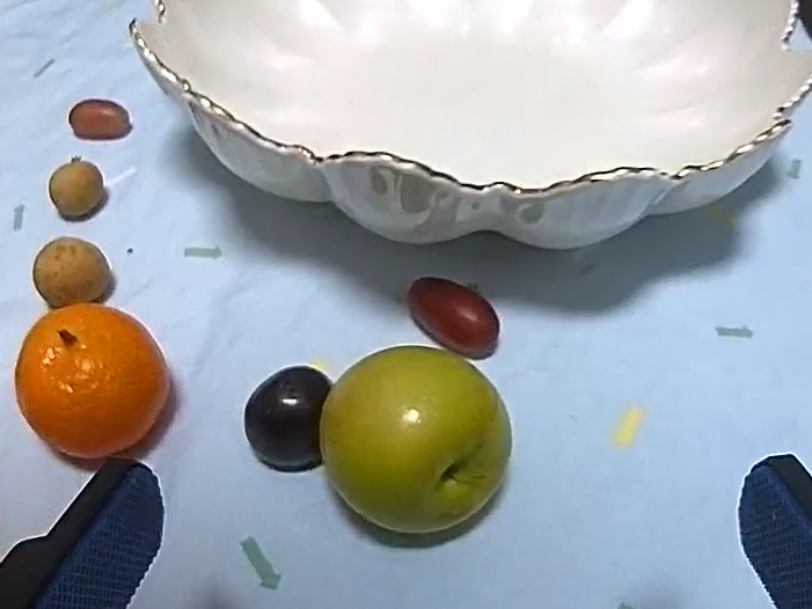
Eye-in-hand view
[request] Distance from the white scalloped bowl at pixel (423, 54) to the green apple at pixel (416, 426)? Answer in a sentence.
[reply] Going straight from the green apple at pixel (416, 426) to the white scalloped bowl at pixel (423, 54) covers 0.228 m.
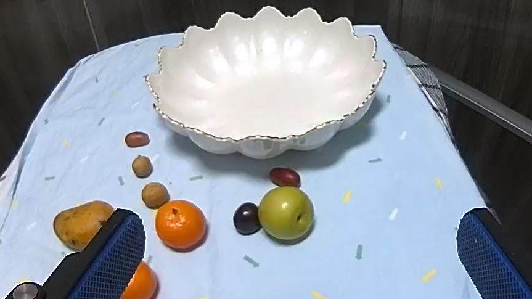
[request] Distance from the green apple at pixel (286, 214) to the white scalloped bowl at pixel (262, 86)? Answer in a sentence.
[reply] Going straight from the white scalloped bowl at pixel (262, 86) to the green apple at pixel (286, 214) covers 0.237 m.
